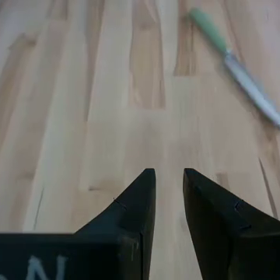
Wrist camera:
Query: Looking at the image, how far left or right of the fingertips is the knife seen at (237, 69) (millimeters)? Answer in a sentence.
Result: The lateral shift required before the jaws line up with the knife seen at (237, 69) is 98 millimeters right.
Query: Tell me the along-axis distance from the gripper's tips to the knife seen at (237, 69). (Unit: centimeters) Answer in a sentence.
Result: The axial distance from the jaws to the knife seen at (237, 69) is 22.3 centimeters.
